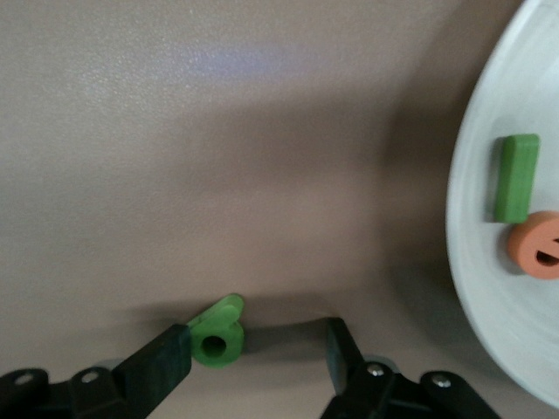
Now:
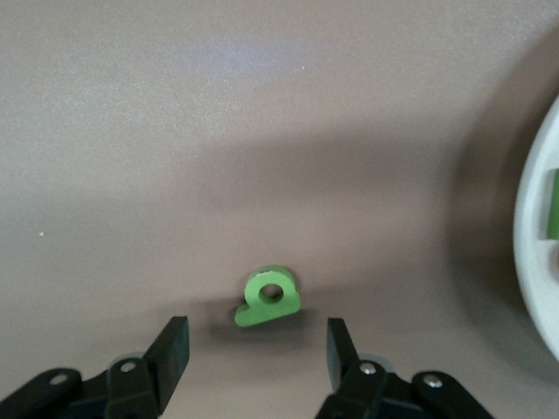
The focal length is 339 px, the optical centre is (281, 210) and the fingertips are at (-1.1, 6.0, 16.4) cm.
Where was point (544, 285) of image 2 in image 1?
[489, 275]
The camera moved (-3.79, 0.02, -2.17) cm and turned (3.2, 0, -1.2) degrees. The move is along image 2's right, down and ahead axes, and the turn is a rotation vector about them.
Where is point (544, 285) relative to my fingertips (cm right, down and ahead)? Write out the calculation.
Match in image 1: (489, 275)
Lens distortion: small
Without the rotation = (489, 275) rotated by (-3.2, 0, 1.2) degrees = (490, 299)
Disparity in x = 490 - 544 = -54 px
Pixels from centre = 490 - 281 = 209 px
Depth = (focal length * move right - pixels from centre * move ahead) / disparity = (339 * (-3.79) - 209 * (-2.17)) / (-54) = (-1284.81 - (-453.53)) / (-54) = -831.28 / (-54) = 15.4 cm
Right of the camera = (x - centre x) * depth / focal length = (544 - 281) * 15.4 / 339 = 11.9 cm
Down from the camera = (y - centre y) * depth / focal length = (285 - 210) * 15.4 / 339 = 3.4 cm
From the fingertips = (right, down, depth) - fingertips = (11.9, 3.4, 15.4) - (-1.1, 6.0, 16.4) = (13.0, -2.6, -1.0) cm
Between the fingers? no
